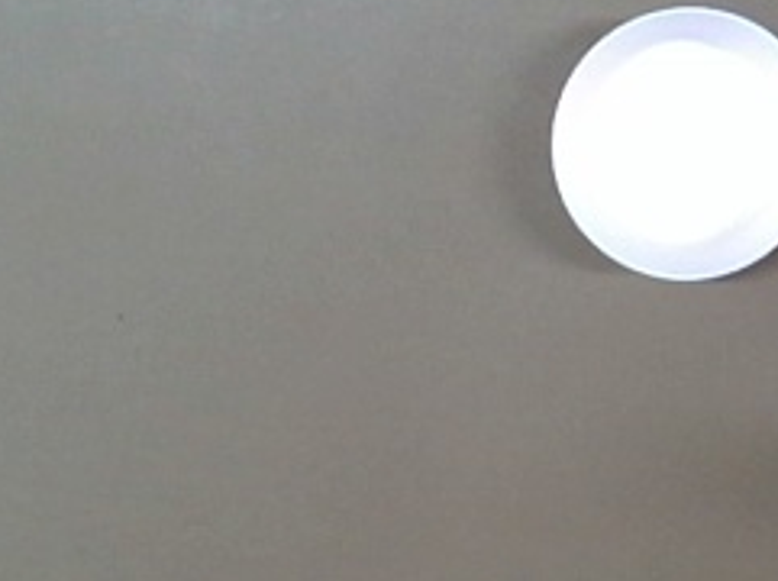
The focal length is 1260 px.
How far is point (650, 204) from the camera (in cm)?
60.4
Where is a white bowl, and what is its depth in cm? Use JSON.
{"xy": [689, 143], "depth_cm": 59.8}
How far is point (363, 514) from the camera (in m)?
0.64
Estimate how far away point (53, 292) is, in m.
0.63
